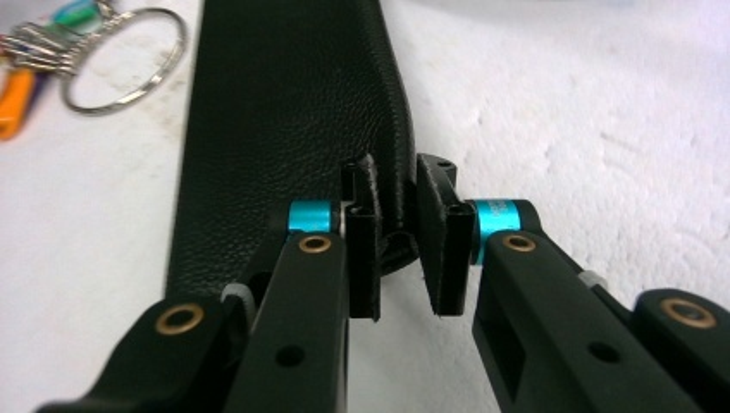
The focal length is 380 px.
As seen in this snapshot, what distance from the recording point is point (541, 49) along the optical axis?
0.515 feet

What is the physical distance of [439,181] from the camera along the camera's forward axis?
0.09 metres

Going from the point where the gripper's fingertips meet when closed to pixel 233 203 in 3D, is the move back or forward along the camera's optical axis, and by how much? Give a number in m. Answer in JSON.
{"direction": "forward", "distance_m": 0.022}

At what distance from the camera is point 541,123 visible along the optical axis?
0.14 m

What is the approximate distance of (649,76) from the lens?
0.453 ft

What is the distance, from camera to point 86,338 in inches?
5.63

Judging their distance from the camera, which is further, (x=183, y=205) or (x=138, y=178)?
(x=138, y=178)

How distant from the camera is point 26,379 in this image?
141 millimetres

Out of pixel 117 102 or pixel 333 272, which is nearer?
pixel 333 272

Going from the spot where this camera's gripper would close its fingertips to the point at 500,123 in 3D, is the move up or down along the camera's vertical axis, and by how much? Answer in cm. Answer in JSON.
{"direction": "up", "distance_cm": 3.9}

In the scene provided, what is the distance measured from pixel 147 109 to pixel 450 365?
19.9 centimetres

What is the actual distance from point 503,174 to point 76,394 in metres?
0.17

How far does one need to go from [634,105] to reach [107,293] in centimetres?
21.5

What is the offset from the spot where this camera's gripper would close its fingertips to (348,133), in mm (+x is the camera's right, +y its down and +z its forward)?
(-15, -33, 22)

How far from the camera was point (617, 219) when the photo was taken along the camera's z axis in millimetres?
117

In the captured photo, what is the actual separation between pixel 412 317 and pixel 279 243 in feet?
0.19

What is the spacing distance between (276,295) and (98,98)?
22.8 cm

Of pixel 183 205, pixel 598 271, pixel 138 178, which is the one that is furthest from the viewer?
pixel 138 178

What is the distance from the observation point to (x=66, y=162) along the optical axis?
19.8 centimetres

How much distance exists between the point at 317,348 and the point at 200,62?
182mm

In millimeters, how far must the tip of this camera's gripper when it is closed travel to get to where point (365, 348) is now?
39

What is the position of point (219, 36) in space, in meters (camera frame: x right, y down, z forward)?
(-0.076, -0.089, 0.195)

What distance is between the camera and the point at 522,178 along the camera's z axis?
0.13 m

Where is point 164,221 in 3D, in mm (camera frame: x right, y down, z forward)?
(-87, 7, 162)

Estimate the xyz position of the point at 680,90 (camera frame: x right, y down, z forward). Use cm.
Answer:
(11.3, -4.1, 13.2)

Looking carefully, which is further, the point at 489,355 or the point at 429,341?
the point at 429,341

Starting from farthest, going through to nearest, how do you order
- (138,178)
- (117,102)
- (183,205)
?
(117,102), (138,178), (183,205)
